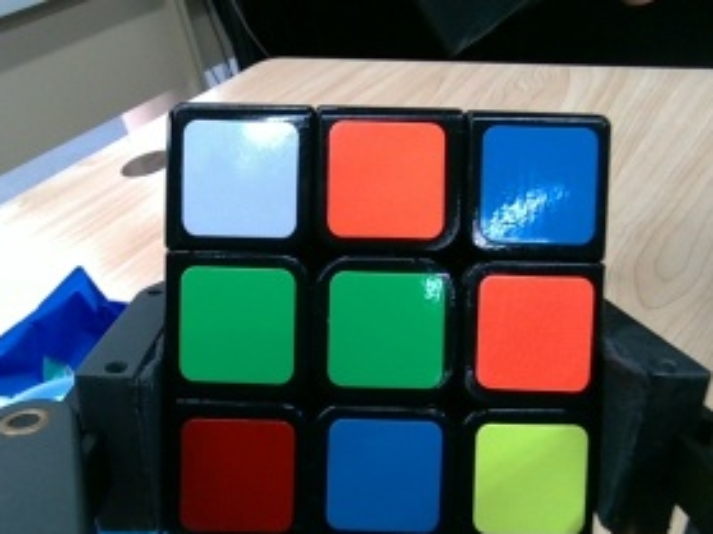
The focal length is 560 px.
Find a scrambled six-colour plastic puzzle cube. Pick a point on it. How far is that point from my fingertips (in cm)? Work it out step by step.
Where the fingertips would meet: at (353, 338), depth: about 11.2 cm
Scrambled six-colour plastic puzzle cube: at (384, 233), depth: about 7.9 cm
Ahead = object depth - fingertip depth = 7.9 - 11.2 = -3.3 cm
Right of the fingertips: about 0.1 cm
Down from the fingertips: about -1.7 cm
Total distance = sqrt(ahead^2 + right^2 + down^2) = sqrt((-3.3)^2 + 0.1^2 + (-1.7)^2) = 3.7 cm
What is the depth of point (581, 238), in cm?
7.8
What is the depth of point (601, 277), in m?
0.078
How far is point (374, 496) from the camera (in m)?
0.080
